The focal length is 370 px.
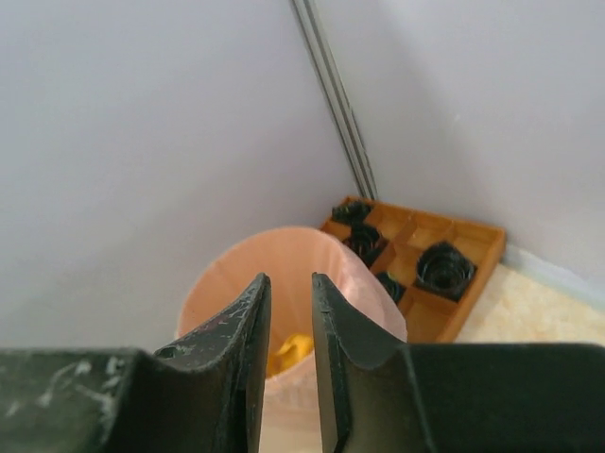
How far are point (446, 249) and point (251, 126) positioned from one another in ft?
1.320

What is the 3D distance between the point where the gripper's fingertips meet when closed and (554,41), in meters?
0.424

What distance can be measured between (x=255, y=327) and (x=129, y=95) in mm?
546

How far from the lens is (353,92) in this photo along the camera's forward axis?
718 mm

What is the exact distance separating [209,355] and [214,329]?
18mm

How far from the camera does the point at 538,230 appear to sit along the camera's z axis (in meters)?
0.573

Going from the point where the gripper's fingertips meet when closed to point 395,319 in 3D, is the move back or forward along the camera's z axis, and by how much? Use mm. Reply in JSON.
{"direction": "forward", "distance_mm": 294}

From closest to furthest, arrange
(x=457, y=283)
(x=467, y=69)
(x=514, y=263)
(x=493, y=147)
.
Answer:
(x=467, y=69) < (x=493, y=147) < (x=457, y=283) < (x=514, y=263)

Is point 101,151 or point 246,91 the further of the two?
point 246,91

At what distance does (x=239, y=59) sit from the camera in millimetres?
611

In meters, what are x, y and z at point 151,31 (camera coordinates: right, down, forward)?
(-0.215, -0.283, 0.524)

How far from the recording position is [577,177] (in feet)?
1.527

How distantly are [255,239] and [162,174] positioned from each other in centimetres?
20.6

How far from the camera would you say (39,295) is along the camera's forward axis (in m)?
0.571

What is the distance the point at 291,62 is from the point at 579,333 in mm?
628

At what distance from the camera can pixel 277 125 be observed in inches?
27.52

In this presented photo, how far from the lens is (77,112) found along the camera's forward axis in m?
0.510

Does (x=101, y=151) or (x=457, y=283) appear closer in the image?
(x=101, y=151)

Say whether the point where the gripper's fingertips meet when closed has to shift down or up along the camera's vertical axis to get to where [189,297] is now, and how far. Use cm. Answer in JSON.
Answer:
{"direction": "down", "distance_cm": 7.2}

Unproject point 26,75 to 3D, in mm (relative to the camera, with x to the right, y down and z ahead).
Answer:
(-349, -196, 464)

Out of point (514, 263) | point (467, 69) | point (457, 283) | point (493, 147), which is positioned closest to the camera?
point (467, 69)

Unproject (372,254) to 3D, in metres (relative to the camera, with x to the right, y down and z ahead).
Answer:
(0.130, 0.046, 0.683)

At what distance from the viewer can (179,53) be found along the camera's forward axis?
21.88 inches

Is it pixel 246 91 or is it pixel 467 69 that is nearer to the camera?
pixel 467 69

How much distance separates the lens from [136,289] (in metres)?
0.659

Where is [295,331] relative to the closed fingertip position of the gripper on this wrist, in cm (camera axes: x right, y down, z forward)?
(-0.7, 14.1, 43.4)

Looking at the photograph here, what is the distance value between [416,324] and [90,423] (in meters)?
0.637
